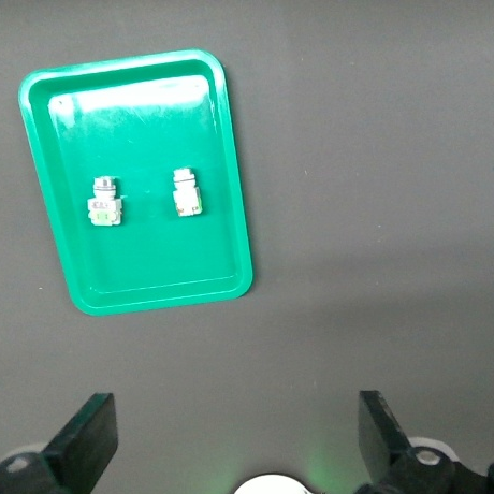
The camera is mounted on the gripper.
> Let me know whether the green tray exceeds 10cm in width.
Yep.
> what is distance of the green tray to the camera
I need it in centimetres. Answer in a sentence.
It's 55.7cm away.
